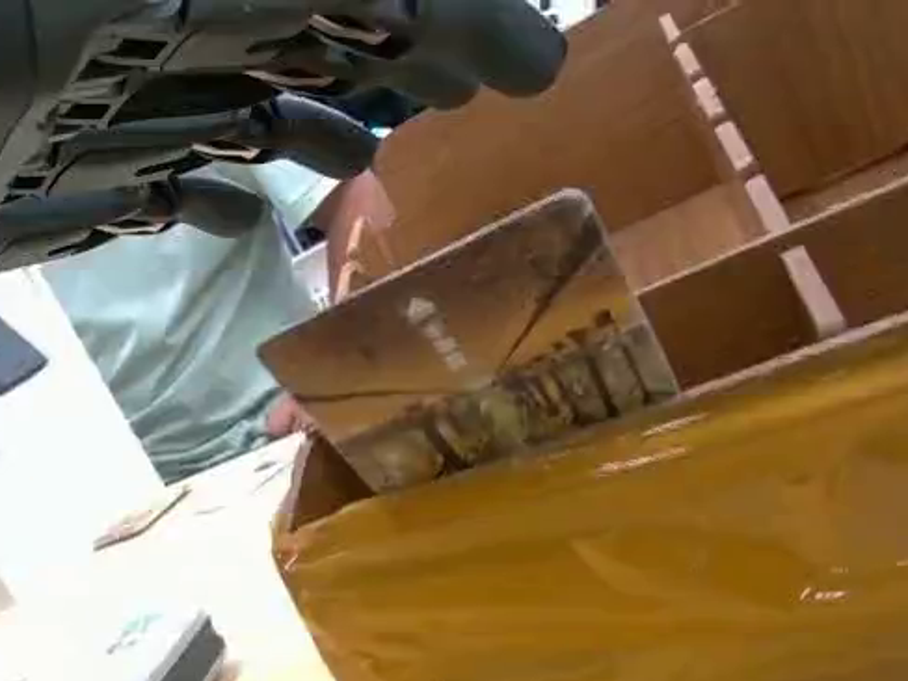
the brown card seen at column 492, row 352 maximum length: 5.4 cm
